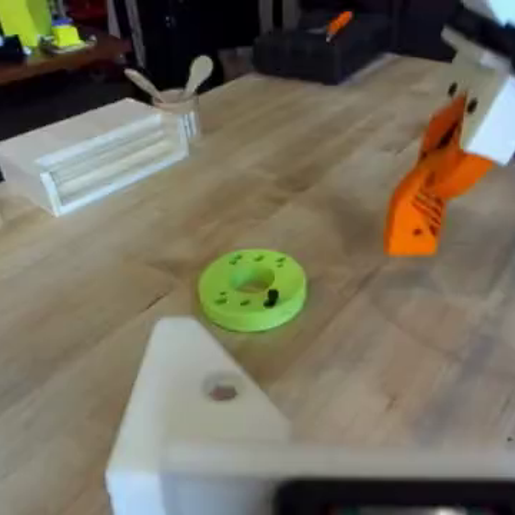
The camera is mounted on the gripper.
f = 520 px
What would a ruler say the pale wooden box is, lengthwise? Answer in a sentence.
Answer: I make the pale wooden box about 20.3 cm.
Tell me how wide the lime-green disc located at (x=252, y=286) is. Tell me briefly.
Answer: About 8.8 cm.
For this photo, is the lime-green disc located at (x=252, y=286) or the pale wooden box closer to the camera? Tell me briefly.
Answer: Going with the lime-green disc.
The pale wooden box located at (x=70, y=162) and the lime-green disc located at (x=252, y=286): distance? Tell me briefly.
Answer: Around 27.7 cm.
